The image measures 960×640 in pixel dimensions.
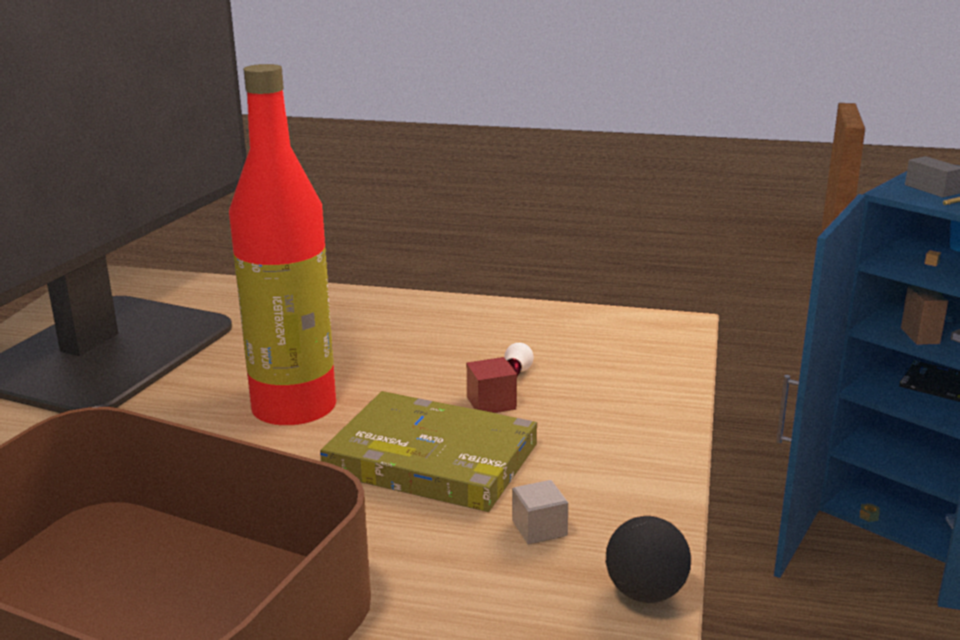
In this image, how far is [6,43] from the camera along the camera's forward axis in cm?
88.8

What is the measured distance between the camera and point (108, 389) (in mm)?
979

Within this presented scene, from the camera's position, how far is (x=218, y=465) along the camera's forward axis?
0.768 metres

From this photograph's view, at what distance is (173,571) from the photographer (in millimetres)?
751

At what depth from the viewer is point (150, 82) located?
3.463 feet

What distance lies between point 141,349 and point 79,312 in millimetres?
67

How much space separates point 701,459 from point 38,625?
0.517 meters

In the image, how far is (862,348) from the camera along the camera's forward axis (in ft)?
7.595

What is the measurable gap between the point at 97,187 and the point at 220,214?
3.359 meters

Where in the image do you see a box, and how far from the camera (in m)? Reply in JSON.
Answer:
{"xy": [433, 449], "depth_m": 0.856}

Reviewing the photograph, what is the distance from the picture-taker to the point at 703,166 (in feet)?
15.823

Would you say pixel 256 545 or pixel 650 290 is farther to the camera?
pixel 650 290

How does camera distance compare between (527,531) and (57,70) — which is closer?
(527,531)

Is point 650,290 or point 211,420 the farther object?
point 650,290

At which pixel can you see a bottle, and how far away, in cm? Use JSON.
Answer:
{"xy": [280, 267], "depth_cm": 87.5}

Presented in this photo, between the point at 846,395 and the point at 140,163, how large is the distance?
5.505 feet

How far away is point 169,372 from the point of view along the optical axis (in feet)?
3.372

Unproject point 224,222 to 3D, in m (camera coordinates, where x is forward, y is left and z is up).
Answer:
(4.203, 0.995, 0.380)

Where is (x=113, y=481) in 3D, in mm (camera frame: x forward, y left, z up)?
(820, 278, -123)
